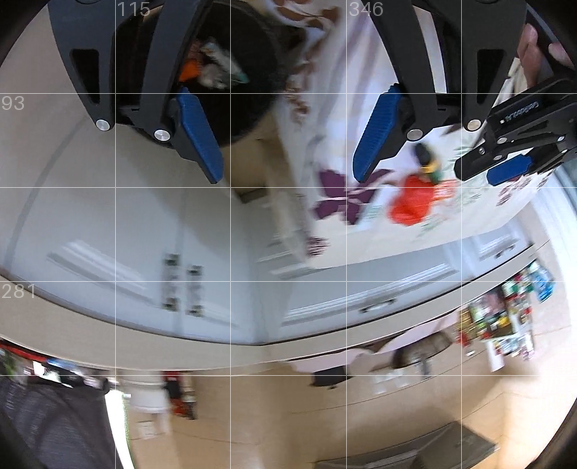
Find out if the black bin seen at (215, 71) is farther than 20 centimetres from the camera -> Yes
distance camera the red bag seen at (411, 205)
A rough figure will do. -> Around 25 centimetres
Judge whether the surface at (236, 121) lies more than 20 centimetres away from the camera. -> Yes
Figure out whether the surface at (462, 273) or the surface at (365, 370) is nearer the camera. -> The surface at (462, 273)
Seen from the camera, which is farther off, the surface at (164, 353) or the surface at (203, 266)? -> The surface at (203, 266)
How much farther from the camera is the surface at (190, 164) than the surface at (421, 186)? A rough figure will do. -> Around 39 centimetres
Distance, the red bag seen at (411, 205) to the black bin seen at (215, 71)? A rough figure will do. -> Around 42 centimetres
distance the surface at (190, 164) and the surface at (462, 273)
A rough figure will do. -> Around 99 centimetres
